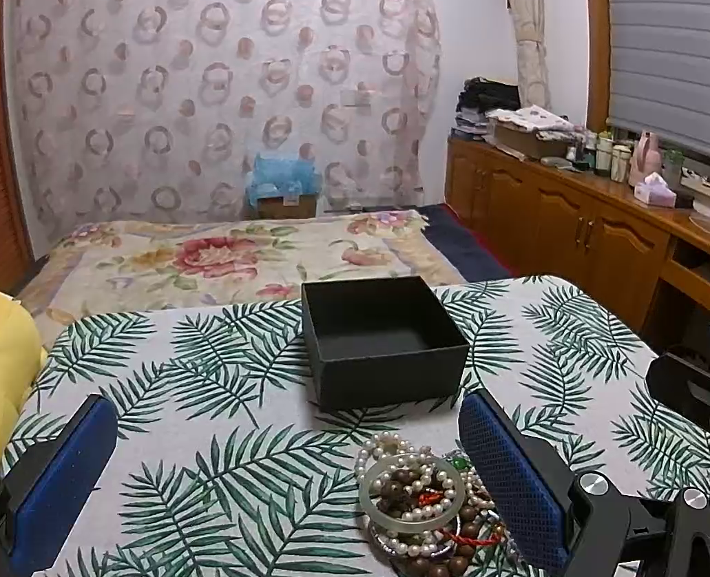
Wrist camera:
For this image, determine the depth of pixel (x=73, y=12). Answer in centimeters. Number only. 143.4
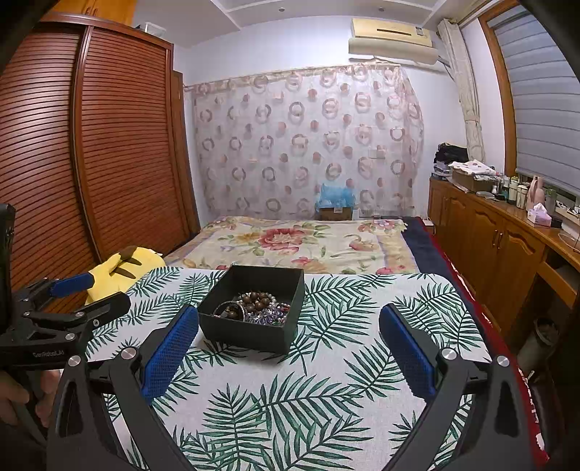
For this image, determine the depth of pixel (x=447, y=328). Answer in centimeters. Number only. 25.4
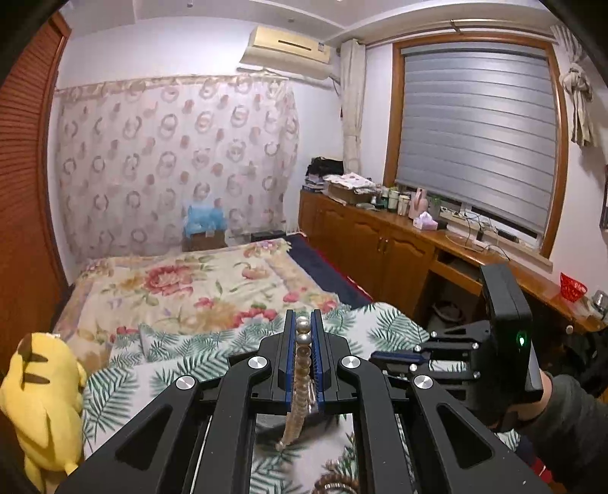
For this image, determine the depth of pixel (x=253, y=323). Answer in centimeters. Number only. 83.6
